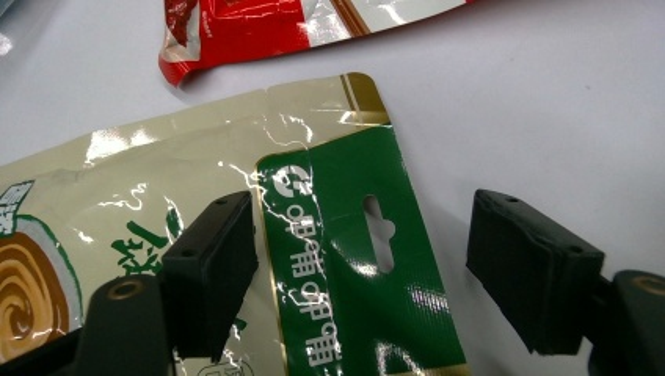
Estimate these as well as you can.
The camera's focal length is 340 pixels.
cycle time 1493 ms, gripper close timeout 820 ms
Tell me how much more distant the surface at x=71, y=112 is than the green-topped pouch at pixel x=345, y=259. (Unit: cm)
4.0

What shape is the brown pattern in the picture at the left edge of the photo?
a swirl

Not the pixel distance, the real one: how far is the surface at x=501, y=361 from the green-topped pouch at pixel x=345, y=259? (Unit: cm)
5.2

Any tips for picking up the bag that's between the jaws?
grip gently, avoid tearing the film

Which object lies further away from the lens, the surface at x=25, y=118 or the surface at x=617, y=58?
surface at x=25, y=118

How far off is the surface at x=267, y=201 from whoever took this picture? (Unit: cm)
11.0

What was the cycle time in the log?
The cycle time was 1493 ms.

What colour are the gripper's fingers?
The gripper's fingers are black.

